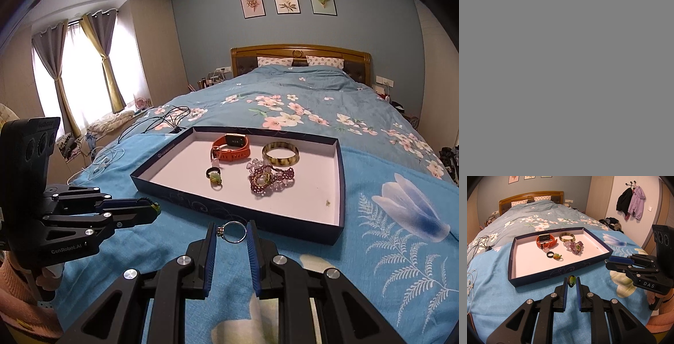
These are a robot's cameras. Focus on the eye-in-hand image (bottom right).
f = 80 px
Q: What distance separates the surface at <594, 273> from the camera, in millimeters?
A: Somewhere near 200 mm.
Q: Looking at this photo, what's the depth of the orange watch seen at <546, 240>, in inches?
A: About 11.1 in.
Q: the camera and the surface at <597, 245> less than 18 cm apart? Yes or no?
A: no
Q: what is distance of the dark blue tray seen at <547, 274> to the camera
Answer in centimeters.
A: I'd say 15.9 cm.
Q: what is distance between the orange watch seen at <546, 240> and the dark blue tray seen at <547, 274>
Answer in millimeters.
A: 164 mm
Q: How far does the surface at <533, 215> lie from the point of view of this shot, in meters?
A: It's roughly 0.725 m from the lens.
